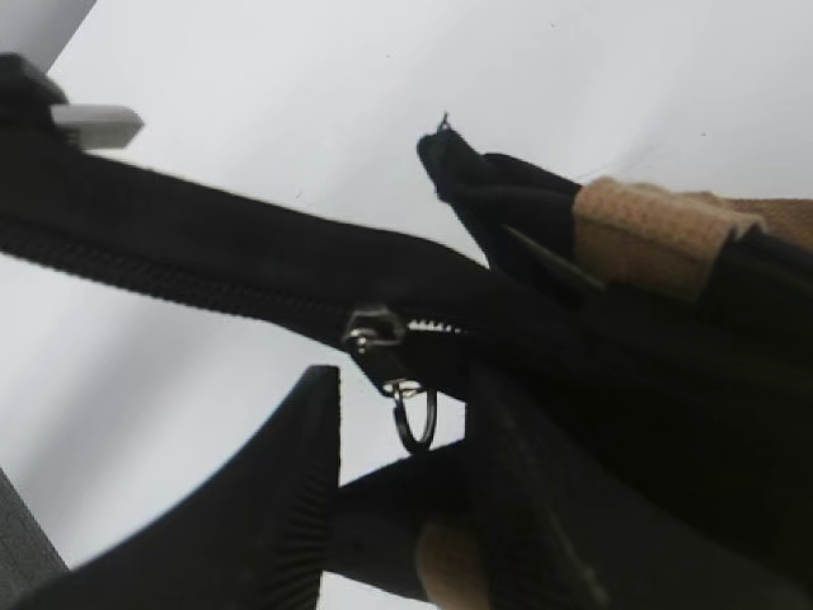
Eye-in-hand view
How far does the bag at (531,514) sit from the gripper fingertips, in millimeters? 50mm
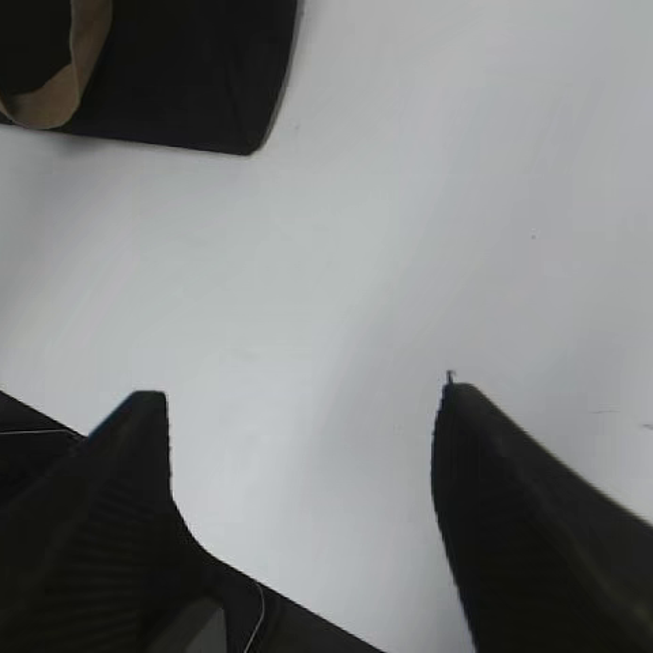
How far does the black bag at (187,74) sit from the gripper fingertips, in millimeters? 295mm
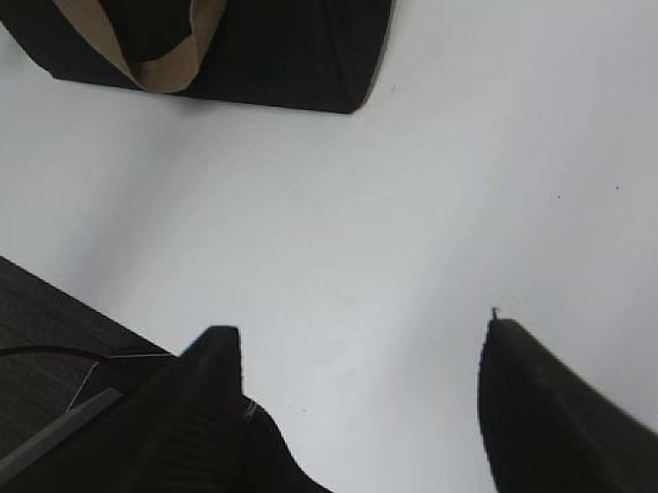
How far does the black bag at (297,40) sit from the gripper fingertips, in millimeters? 280mm
